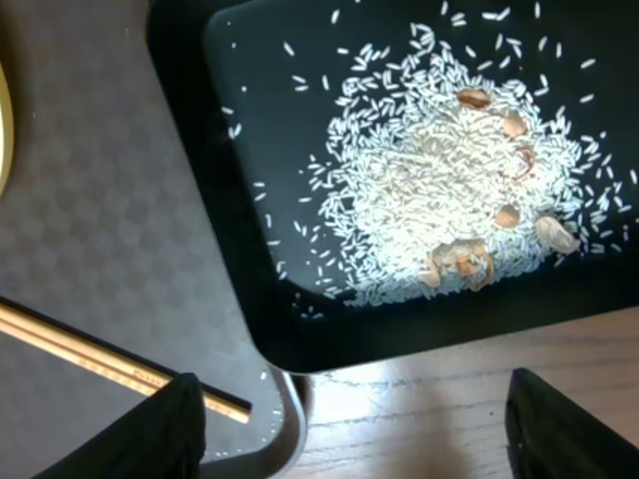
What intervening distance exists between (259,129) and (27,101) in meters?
0.121

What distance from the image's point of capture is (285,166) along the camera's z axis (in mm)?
253

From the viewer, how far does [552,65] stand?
22.3 centimetres

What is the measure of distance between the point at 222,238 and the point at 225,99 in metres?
0.070

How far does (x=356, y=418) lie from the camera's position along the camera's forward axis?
300 millimetres

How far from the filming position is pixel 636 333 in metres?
0.262

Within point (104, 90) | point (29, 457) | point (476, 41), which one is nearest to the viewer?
point (476, 41)

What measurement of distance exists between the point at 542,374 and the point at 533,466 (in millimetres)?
223

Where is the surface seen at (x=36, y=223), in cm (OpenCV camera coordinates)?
(-15.7, -0.9, 27.7)

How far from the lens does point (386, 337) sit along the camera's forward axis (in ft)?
0.838

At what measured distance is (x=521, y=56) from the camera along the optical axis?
223 mm

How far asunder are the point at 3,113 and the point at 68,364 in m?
0.151

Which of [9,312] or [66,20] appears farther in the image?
[9,312]

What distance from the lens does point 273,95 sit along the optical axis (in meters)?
0.242

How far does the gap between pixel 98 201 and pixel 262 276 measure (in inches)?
3.86

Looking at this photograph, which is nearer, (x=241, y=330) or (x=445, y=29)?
(x=445, y=29)

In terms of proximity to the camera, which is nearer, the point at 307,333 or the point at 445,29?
the point at 445,29

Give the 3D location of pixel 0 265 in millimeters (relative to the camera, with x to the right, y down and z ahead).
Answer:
(-183, 15, 288)

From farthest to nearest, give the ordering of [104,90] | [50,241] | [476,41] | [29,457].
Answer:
1. [29,457]
2. [50,241]
3. [104,90]
4. [476,41]

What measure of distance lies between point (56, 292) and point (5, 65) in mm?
125

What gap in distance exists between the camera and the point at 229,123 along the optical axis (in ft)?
0.817

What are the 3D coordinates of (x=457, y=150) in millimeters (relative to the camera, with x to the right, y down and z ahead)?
(68, -44, 234)

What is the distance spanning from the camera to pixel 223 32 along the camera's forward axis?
0.236 meters
